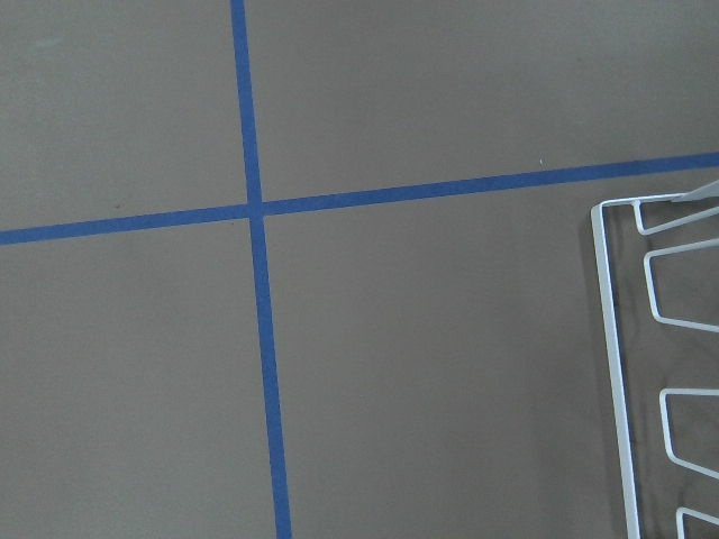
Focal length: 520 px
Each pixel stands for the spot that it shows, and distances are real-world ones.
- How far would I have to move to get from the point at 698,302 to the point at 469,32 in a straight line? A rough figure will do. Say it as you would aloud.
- Twenty-five centimetres
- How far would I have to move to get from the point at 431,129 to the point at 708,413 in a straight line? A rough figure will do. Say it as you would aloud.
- Twenty-seven centimetres
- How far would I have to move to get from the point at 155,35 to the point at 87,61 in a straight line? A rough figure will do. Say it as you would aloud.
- Five centimetres
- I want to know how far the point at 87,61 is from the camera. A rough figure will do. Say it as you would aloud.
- Thirty-nine centimetres
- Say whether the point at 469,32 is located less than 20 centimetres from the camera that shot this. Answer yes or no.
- No
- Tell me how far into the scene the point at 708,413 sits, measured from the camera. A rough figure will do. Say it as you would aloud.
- Thirty-four centimetres
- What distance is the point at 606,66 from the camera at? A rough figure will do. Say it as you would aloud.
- Thirty-seven centimetres
